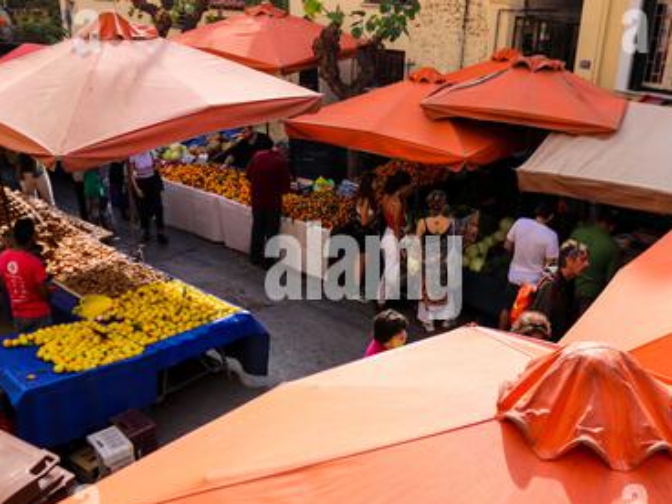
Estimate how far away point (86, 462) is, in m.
5.480
